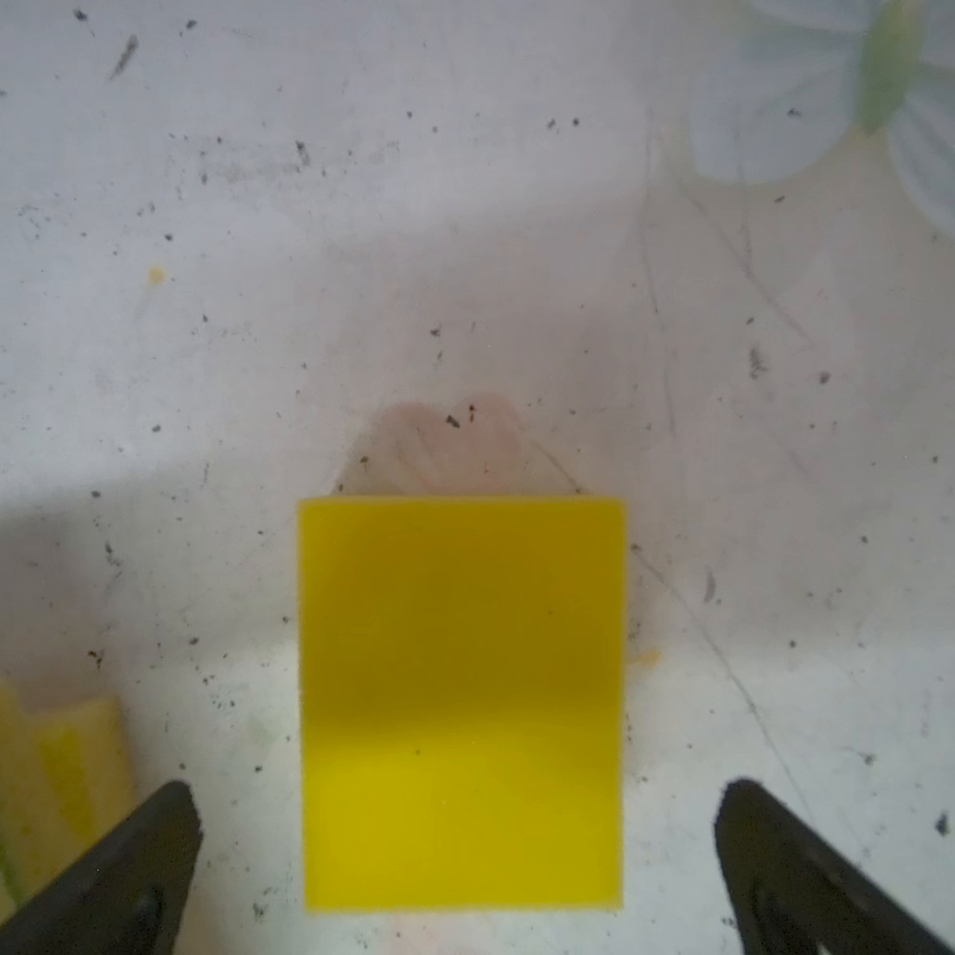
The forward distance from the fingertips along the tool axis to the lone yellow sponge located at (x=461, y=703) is 2 cm.
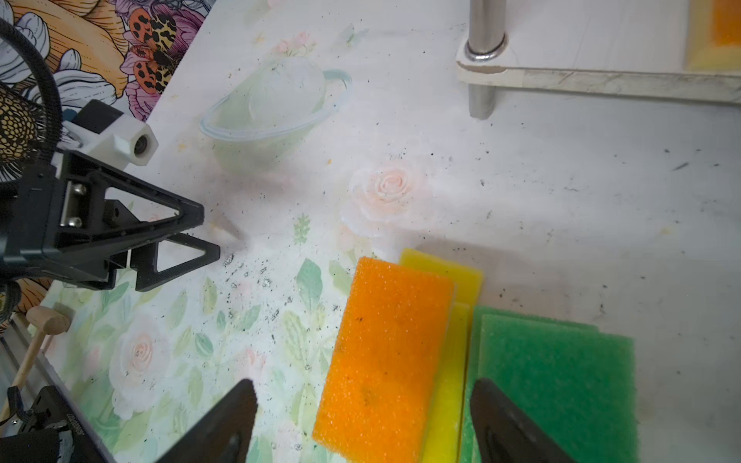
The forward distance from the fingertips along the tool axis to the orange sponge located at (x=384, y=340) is 6 cm.
